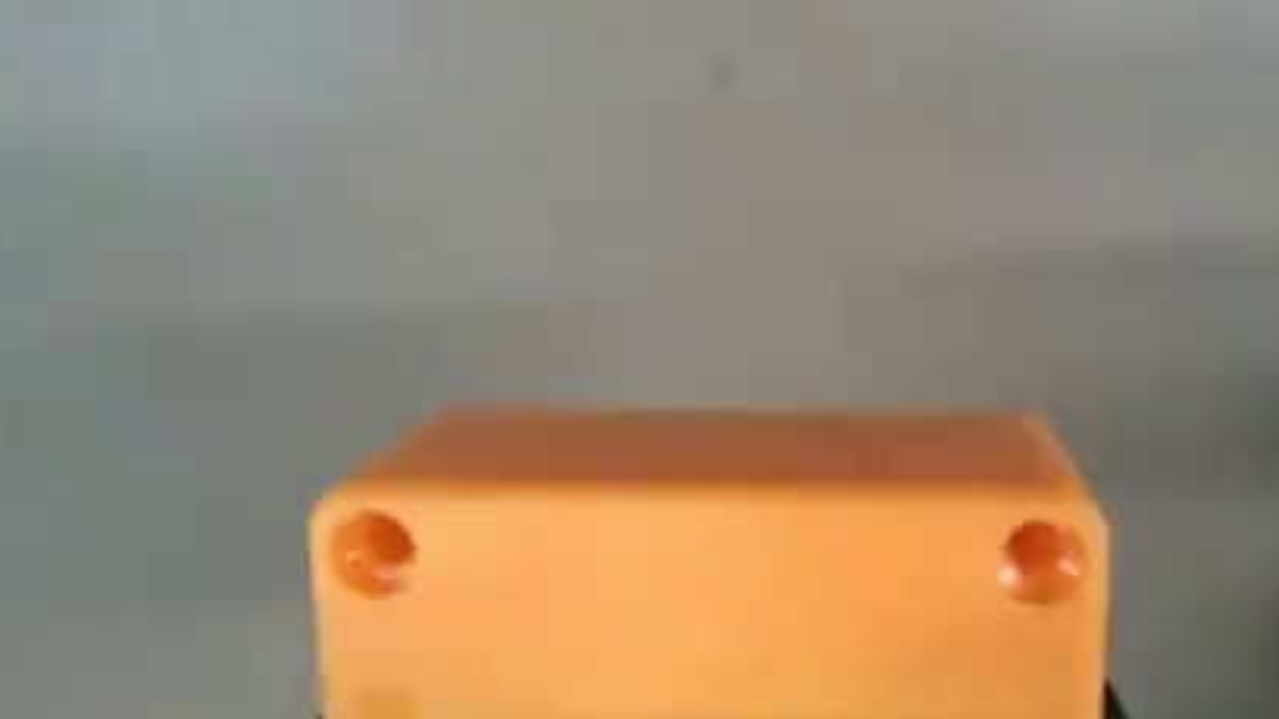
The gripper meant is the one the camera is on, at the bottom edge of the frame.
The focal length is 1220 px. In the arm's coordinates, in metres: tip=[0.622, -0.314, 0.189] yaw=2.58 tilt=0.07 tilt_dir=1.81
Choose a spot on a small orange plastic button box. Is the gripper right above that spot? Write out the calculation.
Small orange plastic button box: at (864, 595)
Going straight down, the gripper lands at: (738, 710)
Offset right in the image ≈ 0.013 m
Offset up in the image ≈ 0.032 m
Image right, in the arm's axes = (cos(yaw), sin(yaw)) = (cos(2.58), sin(2.58)) = (-0.846, 0.533)
Image up, in the arm's axes = (-sin(yaw), cos(yaw)) = (-0.533, -0.846)
Move = offset right · image right + offset up · image up = 0.013 · (-0.846, 0.533) + 0.032 · (-0.533, -0.846) = (-0.028, -0.020) m
Target = tip + move = (0.622, -0.314) + (-0.028, -0.020) = (0.594, -0.334) m
Distance to move = √((-0.028)² + (-0.020)²) = 0.034 m
Lined up (within 0.02 m)? 0.034 ≥ 0.02, so no
